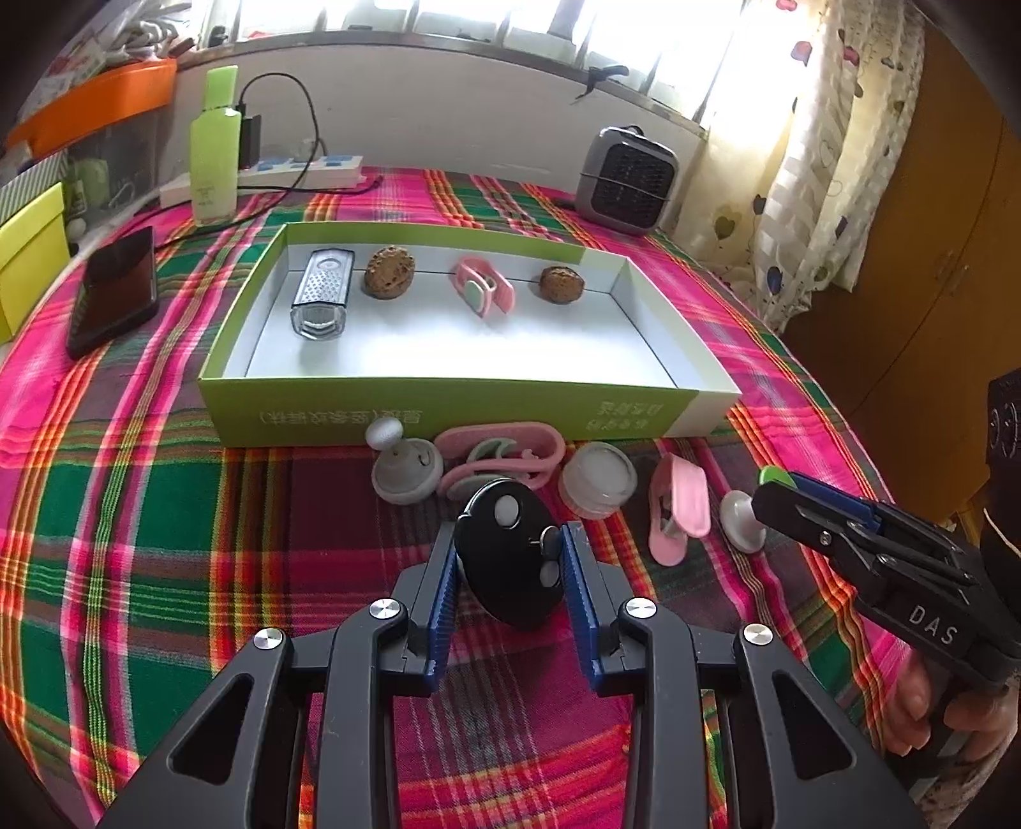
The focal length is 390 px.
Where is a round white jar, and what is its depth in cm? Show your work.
Pixel: (598, 479)
Edge pixels: (569, 508), (623, 453)
Apparent size = sqrt((623 - 569)^2 + (508 - 453)^2) = 77 px
Actual size: about 3.1 cm
Depth = focal length * actual size / apparent size = 390 * 3.1 / 77 = 15.7 cm
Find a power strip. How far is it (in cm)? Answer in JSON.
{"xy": [293, 168], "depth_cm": 30.8}
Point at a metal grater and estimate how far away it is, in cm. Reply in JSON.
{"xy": [320, 294], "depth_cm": 16.2}
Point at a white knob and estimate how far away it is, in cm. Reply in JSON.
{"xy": [404, 469], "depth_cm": 12.5}
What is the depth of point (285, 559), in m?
0.11
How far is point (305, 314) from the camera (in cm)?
16.1
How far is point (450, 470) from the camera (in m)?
0.14
